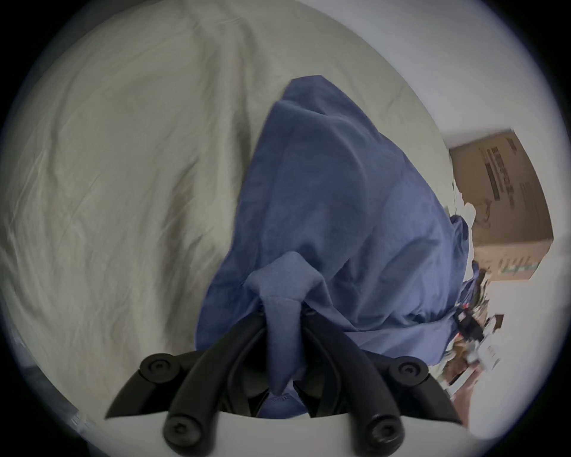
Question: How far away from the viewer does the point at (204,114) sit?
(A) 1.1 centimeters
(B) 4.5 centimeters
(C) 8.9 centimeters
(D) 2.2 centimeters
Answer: C

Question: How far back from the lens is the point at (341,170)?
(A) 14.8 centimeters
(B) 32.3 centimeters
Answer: A

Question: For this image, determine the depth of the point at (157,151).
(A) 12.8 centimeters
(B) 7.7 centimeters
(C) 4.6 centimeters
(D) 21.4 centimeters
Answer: B

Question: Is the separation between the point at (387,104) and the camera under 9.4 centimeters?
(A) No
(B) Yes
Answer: A

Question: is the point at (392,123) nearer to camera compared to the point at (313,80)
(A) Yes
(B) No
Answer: B

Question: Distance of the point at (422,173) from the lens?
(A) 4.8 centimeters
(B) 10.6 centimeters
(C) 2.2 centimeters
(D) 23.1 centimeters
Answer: D

